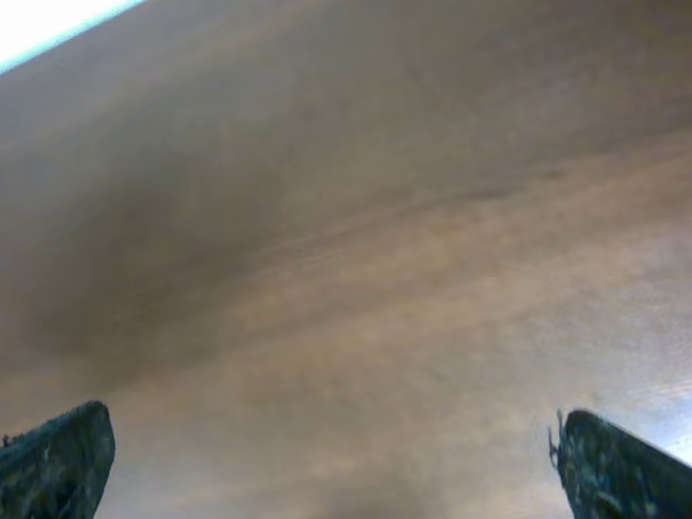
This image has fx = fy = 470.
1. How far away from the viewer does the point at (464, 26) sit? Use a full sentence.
From the viewpoint of this photo, the point at (464, 26) is 46.0 cm away.
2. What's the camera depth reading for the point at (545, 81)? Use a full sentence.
The distance between the camera and the point at (545, 81) comes out to 42.4 cm.
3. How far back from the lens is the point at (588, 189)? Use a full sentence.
Relative to the camera, the point at (588, 189) sits at a depth of 38.9 cm.
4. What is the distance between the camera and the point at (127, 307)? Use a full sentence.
The camera sees the point at (127, 307) at a depth of 47.4 cm.
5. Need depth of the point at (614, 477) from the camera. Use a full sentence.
The camera is separated from the point at (614, 477) by 7.7 cm.
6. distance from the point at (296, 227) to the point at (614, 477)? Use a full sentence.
A straight line from the point at (296, 227) to the point at (614, 477) would be 38.9 cm long.
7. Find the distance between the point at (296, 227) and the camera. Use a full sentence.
From the viewpoint of this photo, the point at (296, 227) is 44.9 cm away.
